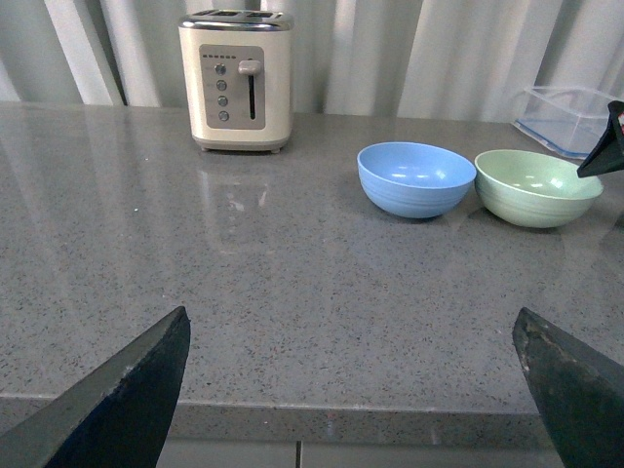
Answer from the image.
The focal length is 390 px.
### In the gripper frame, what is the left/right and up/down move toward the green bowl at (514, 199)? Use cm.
It's 19.9cm right and 9.3cm down.

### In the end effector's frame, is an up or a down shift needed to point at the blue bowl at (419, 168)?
Go down.

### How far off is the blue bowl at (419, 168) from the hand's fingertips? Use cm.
About 42.8cm straight-line.

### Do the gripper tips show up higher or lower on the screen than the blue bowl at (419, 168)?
The gripper tips are lower in the image.

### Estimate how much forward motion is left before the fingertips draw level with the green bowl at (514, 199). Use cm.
Roughly 28.6cm.

